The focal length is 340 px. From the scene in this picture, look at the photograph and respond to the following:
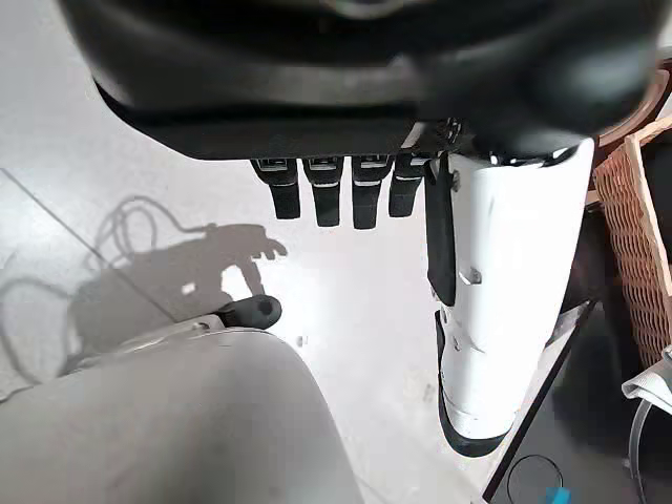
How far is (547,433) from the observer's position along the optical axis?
0.428 meters

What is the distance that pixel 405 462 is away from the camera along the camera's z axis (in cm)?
43.5

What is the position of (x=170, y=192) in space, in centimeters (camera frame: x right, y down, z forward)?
(-20.9, -6.4, 40.5)

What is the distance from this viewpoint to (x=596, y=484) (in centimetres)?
44.0

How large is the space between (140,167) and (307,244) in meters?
0.215

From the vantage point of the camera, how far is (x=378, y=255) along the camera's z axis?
419 millimetres

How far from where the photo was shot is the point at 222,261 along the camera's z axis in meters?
0.412

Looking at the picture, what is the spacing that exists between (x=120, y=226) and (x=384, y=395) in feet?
1.251

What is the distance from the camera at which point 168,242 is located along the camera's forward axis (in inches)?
16.06

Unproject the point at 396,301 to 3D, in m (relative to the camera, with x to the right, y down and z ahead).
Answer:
(0.063, 0.069, 0.423)

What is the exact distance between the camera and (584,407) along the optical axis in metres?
0.429

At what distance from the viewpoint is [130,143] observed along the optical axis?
1.310ft

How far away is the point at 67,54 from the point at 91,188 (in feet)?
0.502

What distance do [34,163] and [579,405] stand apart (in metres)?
0.722

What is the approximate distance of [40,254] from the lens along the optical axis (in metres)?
0.401

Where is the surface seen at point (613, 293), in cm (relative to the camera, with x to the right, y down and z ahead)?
(33.4, 5.8, 42.4)

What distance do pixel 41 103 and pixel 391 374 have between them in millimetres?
522

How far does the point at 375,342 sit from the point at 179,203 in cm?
29.2
